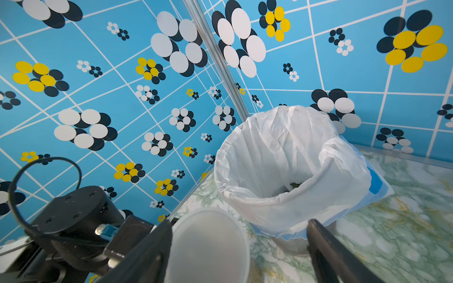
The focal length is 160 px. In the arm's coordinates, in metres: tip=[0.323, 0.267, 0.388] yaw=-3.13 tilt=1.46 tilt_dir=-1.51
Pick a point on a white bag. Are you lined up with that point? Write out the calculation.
White bag: pixel (245, 137)
Where the gripper would land if lowered vertically: (242, 236)
Gap right in the image ≈ -0.030 m
Gap up in the image ≈ 0.282 m
Image right, in the arm's axes = (cos(yaw), sin(yaw)) = (cos(-3.13), sin(-3.13)) = (-1.000, -0.012)
Image up, in the arm's axes = (-sin(yaw), cos(yaw)) = (0.012, -1.000)
Move = gap right * image right + gap up * image up = -0.030 * (-1.000, -0.012) + 0.282 * (0.012, -1.000) = (0.033, -0.282) m
Goal = tip + move = (0.323, 0.267) + (0.033, -0.282) = (0.356, -0.015) m
Length of the move = sqrt(0.033^2 + (-0.282)^2) = 0.284 m
Lined up (within 0.02 m)? 0.284 >= 0.02, so no
